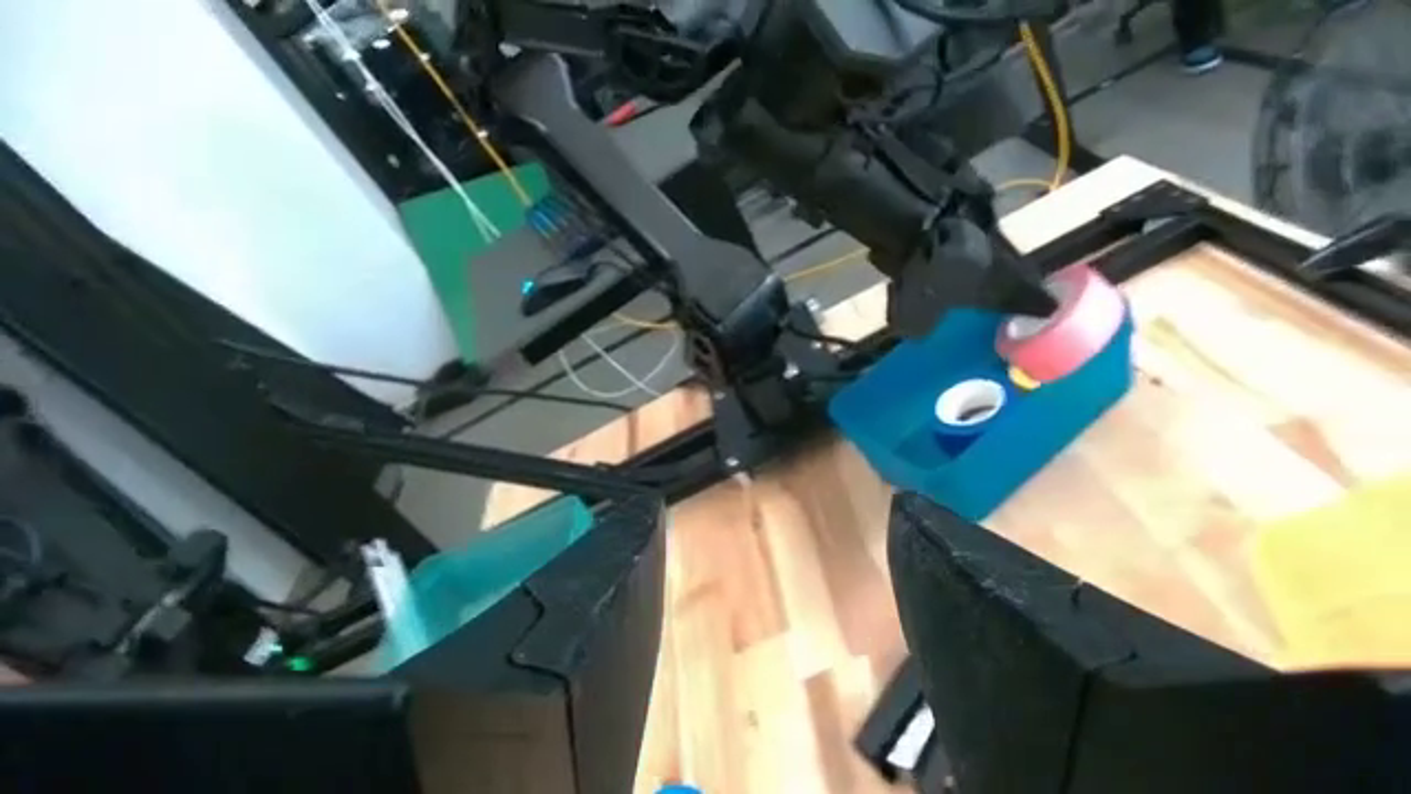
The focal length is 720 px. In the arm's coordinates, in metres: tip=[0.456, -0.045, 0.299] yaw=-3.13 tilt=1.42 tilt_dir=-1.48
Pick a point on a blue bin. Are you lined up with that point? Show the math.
Blue bin: at (1032, 457)
Where the gripper would land if lowered vertically: below the image
Error right in the image ≈ 0.074 m
Error up in the image ≈ 0.292 m
Image right, in the arm's axes = (cos(yaw), sin(yaw)) = (cos(-3.13), sin(-3.13)) = (-1.000, -0.012)
Image up, in the arm's axes = (-sin(yaw), cos(yaw)) = (0.012, -1.000)
Move = error right × image right + error up × image up = 0.074 × (-1.000, -0.012) + 0.292 × (0.012, -1.000) = (-0.070, -0.293) m
Goal = tip + move = (0.456, -0.045) + (-0.070, -0.293) = (0.386, -0.338) m
Distance to move = √((-0.070)² + (-0.293)²) = 0.301 m
Lined up (within 0.02 m)? 0.301 ≥ 0.02, so no
